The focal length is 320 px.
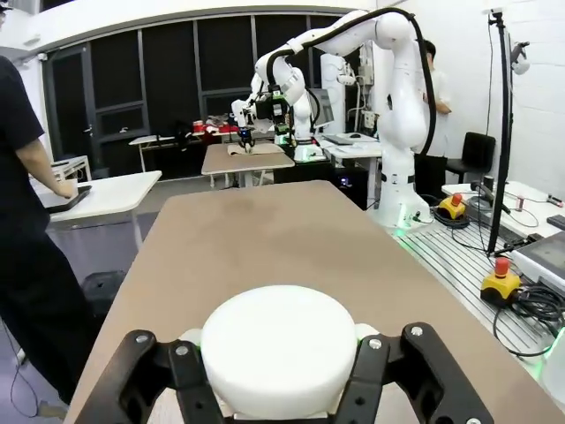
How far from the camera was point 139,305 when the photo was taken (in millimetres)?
508

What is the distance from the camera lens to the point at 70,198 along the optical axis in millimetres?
1117

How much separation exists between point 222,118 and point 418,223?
3902 millimetres

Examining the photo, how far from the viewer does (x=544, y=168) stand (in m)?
2.003

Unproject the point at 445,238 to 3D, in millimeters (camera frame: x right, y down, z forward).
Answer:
(551, 69, 977)

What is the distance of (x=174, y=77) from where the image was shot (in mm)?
4258

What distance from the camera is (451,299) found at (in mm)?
474

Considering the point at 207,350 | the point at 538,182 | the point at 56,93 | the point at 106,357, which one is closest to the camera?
the point at 207,350

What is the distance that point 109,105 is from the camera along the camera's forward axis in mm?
4153

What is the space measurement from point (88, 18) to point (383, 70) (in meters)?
4.426

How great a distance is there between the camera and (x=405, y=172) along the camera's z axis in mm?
993

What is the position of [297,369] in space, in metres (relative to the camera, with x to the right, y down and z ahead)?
(0.005, 0.044, 0.085)

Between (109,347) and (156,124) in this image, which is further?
(156,124)

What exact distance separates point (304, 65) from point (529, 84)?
352.1cm

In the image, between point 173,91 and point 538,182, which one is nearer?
point 538,182

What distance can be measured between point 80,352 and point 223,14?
464.3 cm

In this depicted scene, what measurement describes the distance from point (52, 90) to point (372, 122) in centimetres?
503.5

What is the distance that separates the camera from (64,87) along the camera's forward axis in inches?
149.60

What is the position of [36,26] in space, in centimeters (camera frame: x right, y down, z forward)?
(-345.2, -270.1, 291.5)

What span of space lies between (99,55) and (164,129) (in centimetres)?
160.9

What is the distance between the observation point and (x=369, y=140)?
263.2 centimetres

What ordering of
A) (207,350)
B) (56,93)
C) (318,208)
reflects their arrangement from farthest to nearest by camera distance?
(56,93) > (318,208) > (207,350)

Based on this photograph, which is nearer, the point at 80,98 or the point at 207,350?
the point at 207,350
